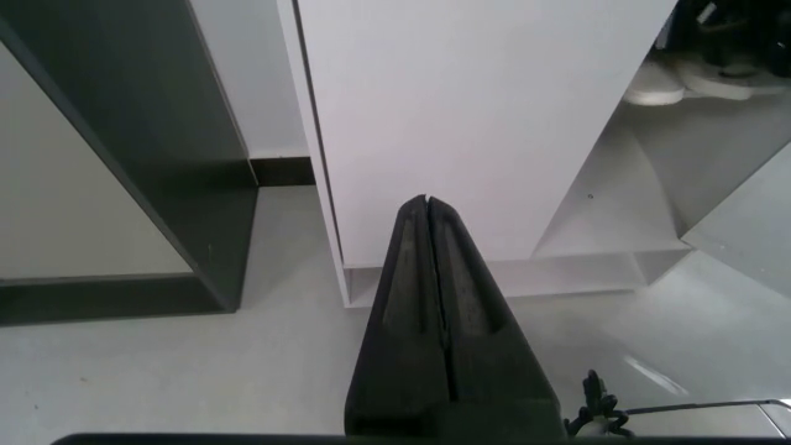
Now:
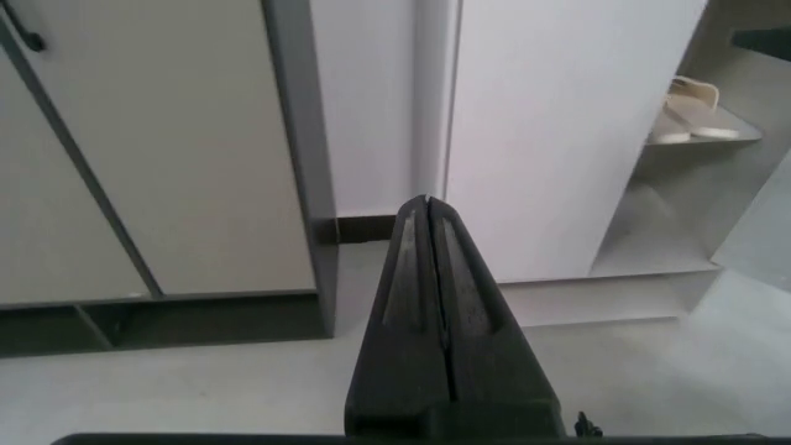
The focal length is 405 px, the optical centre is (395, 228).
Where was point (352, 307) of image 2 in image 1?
[264, 270]
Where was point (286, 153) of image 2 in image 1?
[69, 129]
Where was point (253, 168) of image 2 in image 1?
[31, 148]
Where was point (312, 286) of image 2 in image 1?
[185, 268]
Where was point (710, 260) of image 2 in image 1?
[680, 238]
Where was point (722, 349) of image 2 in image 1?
[676, 328]
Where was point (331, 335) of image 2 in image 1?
[235, 308]
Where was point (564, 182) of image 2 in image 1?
[489, 161]
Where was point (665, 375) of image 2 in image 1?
[606, 359]
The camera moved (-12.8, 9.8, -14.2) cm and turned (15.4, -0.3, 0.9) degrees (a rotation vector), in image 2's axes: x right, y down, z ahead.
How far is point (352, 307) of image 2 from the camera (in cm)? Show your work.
In image 1: (264, 270)
Lens distortion: small
Without the rotation = (264, 270) rotated by (-15.4, 0.3, -0.9) degrees = (259, 388)
Shift in x = 259 - 352 = -93 px
Pixels from centre = 259 - 395 = -136 px
Depth = (focal length * move right - pixels from centre * move ahead) / shift = (405 * (-12.8) - (-136) * (-14.2)) / (-93) = (-5184 - 1931.2) / (-93) = -7115.2 / (-93) = 76.5 cm
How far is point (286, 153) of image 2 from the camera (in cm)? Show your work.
In image 1: (69, 129)
Lens distortion: small
Without the rotation = (69, 129) rotated by (-15.4, 0.3, -0.9) degrees = (80, 245)
Shift in x = 80 - 286 = -206 px
Pixels from centre = 80 - 395 = -315 px
Depth = (focal length * move right - pixels from centre * move ahead) / shift = (405 * (-12.8) - (-315) * (-14.2)) / (-206) = (-5184 - 4473) / (-206) = -9657 / (-206) = 46.9 cm
